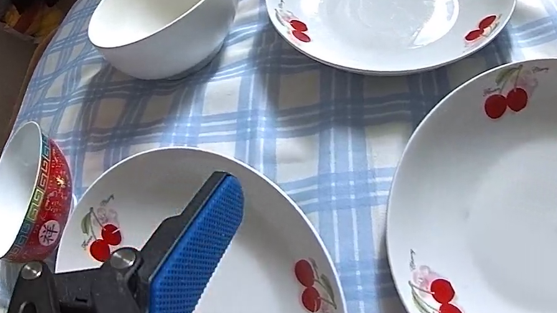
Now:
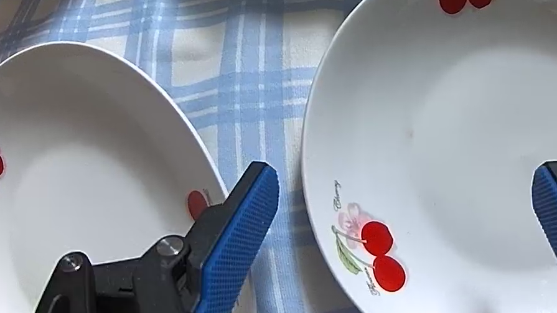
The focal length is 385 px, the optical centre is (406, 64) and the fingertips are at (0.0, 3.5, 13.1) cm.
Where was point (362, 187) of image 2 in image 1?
[431, 254]
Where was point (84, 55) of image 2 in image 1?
[203, 157]
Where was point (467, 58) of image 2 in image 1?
[510, 151]
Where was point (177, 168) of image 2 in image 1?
[288, 244]
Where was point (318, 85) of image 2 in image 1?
[397, 180]
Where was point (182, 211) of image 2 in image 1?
[290, 277]
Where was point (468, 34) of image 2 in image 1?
[510, 132]
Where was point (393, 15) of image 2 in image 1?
[451, 124]
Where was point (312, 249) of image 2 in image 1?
[394, 300]
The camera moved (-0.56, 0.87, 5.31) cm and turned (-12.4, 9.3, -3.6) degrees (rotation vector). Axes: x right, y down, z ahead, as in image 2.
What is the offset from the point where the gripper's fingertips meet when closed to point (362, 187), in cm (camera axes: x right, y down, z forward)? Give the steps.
Match in image 1: (431, 254)
Lens distortion: too large to triangulate
Depth by eye ≈ 14.5 cm
Right of the camera ≈ -1.7 cm
Down from the camera ≈ 4.9 cm
From the fingertips = (right, down, depth) - fingertips = (-1.7, 4.9, 14.5) - (0.0, 3.5, 13.1) = (-1.7, 1.4, 1.4) cm
Between the fingers? maybe
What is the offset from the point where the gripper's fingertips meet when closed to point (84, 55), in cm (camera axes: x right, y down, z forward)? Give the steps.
Match in image 1: (203, 157)
Lens distortion: too large to triangulate
Depth by eye ≈ 11.9 cm
Right of the camera ≈ -13.4 cm
Down from the camera ≈ -0.4 cm
From the fingertips = (right, down, depth) - fingertips = (-13.4, -0.4, 11.9) - (0.0, 3.5, 13.1) = (-13.4, -3.9, -1.2) cm
Between the fingers? no
